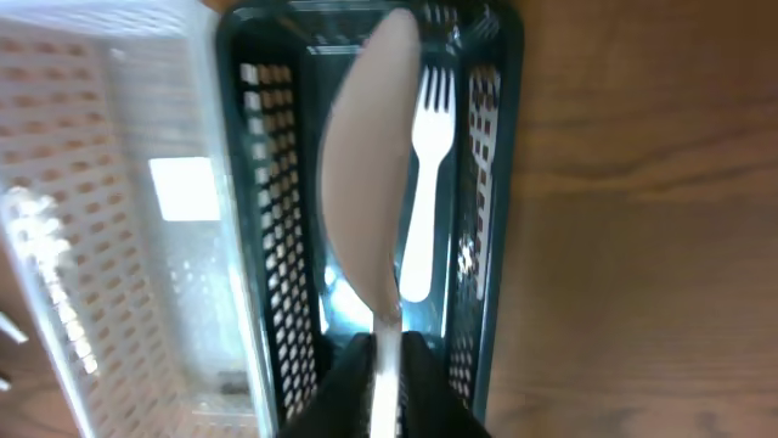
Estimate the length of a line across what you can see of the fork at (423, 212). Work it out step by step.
Actual size ≈ 16.1 cm
Endpoints: (412, 301), (441, 68)
Apparent size = √((441 - 412)² + (301 - 68)²) = 235 px
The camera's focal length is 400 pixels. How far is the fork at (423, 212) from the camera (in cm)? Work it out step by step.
Depth = focal length · actual size / apparent size = 400 · 16.1 / 235 = 27.4 cm
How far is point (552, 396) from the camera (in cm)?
32.4
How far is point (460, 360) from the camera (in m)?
0.25
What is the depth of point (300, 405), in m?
0.27
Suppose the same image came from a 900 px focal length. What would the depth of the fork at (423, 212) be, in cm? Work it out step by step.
Depth = focal length · actual size / apparent size = 900 · 16.1 / 235 = 61.7 cm
